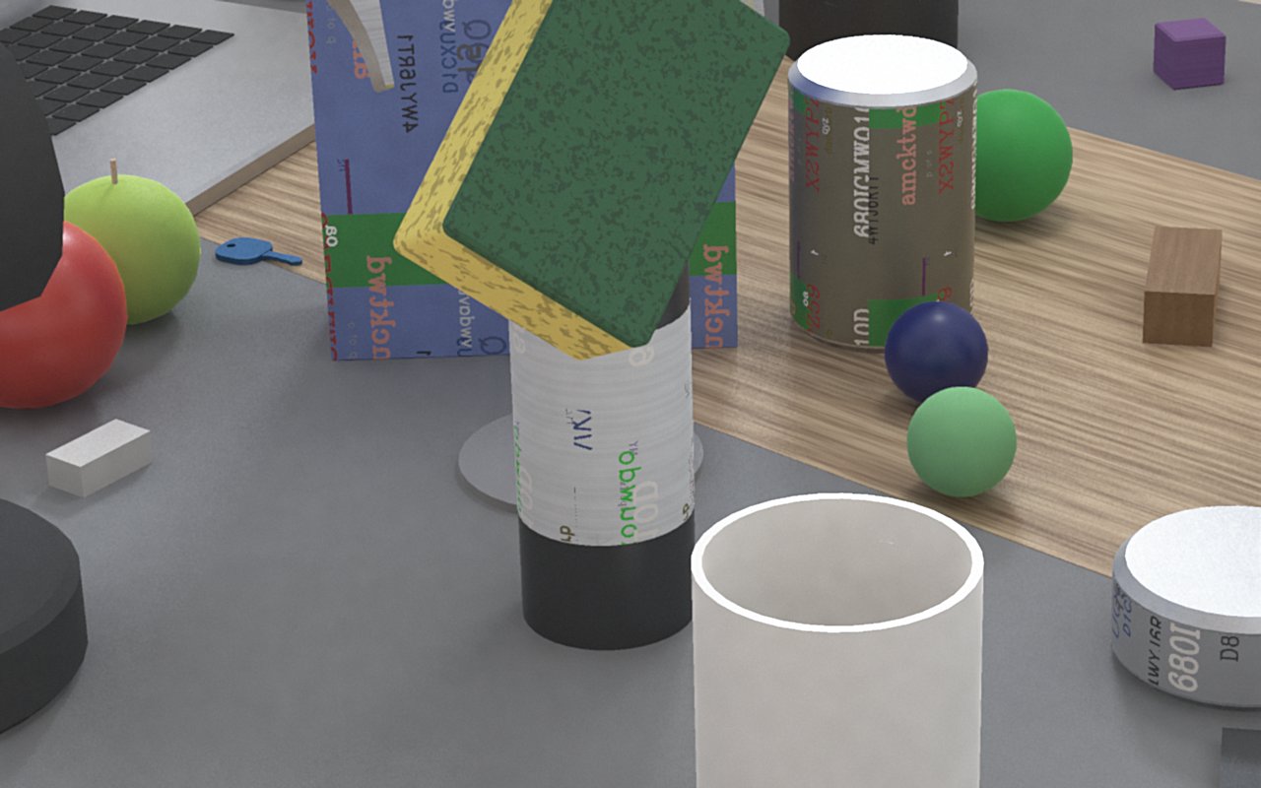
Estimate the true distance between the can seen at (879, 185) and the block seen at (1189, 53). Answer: 341 millimeters.
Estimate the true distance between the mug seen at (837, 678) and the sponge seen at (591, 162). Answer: 250 millimeters.
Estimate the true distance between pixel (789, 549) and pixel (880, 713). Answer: 84 millimeters.
